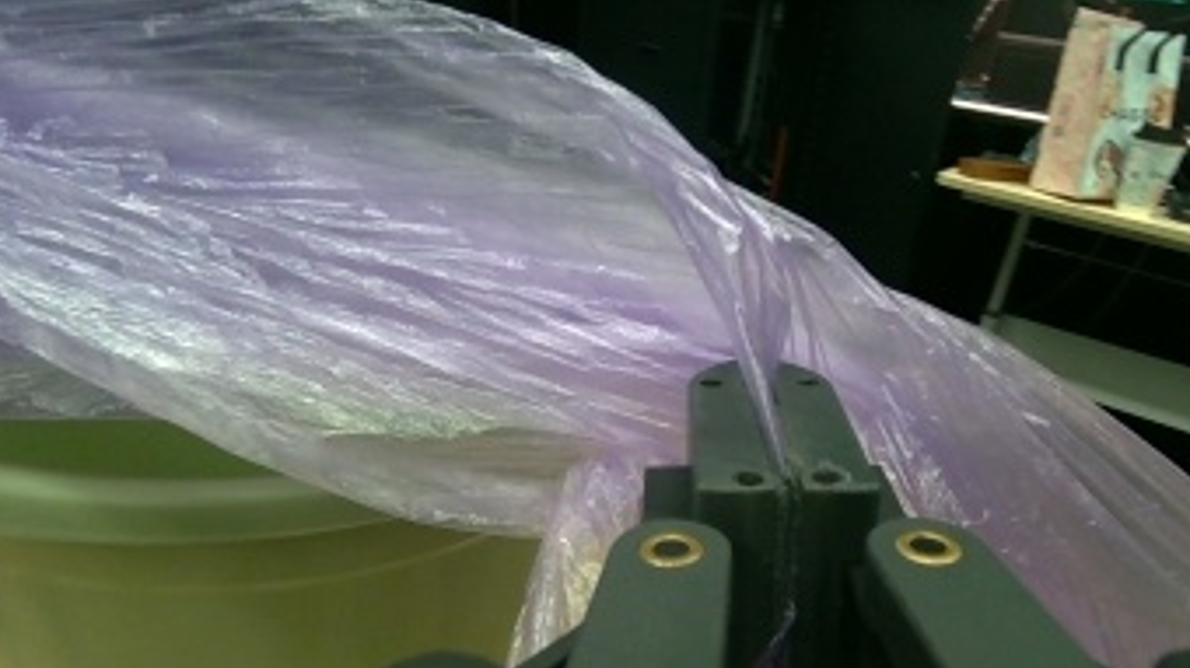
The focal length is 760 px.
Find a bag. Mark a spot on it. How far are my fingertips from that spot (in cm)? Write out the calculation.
Where the fingertips would meet: pixel (747, 408), depth: about 11.2 cm
Bag: pixel (1114, 92), depth: about 129.8 cm
Forward = object depth - fingertip depth = 129.8 - 11.2 = 118.6 cm
Right of the fingertips: about 72.4 cm
Down from the fingertips: about -47.3 cm
Distance = sqrt(forward^2 + right^2 + down^2) = sqrt(118.6^2 + 72.4^2 + (-47.3)^2) = 146.8 cm
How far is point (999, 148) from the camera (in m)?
1.671
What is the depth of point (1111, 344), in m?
1.860
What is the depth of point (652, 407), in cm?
13.8
